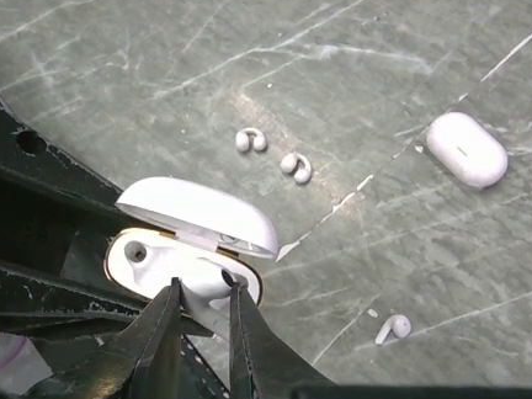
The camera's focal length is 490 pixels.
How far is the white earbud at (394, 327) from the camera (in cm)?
38.6
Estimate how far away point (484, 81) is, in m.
0.400
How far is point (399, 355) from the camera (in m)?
0.385
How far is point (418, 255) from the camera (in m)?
0.393
